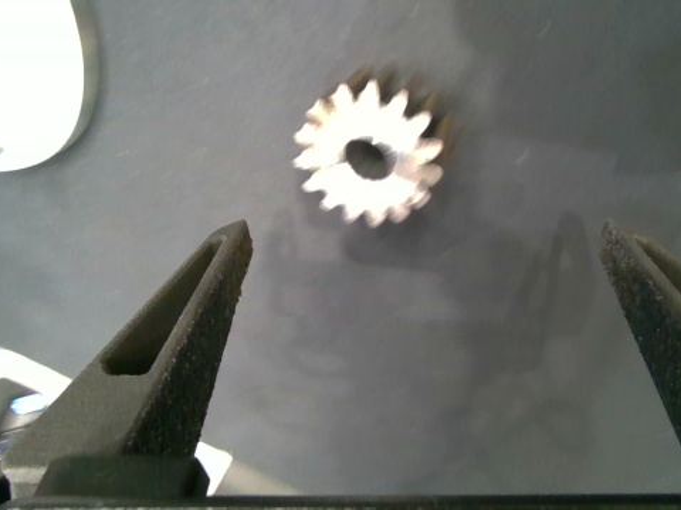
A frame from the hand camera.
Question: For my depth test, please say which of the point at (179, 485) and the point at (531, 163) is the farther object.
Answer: The point at (531, 163)

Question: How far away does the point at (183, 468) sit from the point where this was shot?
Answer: Roughly 6.6 cm

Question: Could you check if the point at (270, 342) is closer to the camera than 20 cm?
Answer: No

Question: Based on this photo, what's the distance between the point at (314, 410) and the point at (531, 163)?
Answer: Roughly 18.1 cm

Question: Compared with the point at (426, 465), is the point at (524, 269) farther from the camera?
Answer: No

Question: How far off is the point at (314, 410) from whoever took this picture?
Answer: Roughly 25.9 cm

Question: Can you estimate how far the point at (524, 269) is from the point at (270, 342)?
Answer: Roughly 13.0 cm

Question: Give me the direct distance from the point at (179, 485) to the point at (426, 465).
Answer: Roughly 22.6 cm

